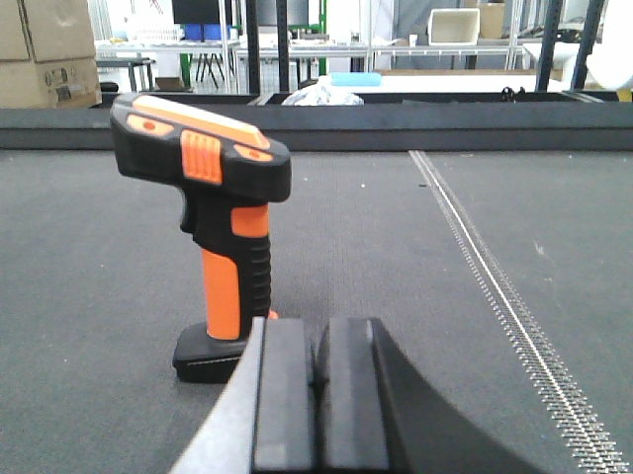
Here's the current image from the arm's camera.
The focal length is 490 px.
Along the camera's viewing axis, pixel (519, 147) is 35 inches out.
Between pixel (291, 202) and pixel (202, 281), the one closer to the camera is pixel (202, 281).
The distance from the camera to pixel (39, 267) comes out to 20 inches.
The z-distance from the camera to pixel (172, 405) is 13 inches.
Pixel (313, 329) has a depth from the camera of 16 inches.
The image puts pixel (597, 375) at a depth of 13 inches.
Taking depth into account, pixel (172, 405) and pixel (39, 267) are 11 inches apart.
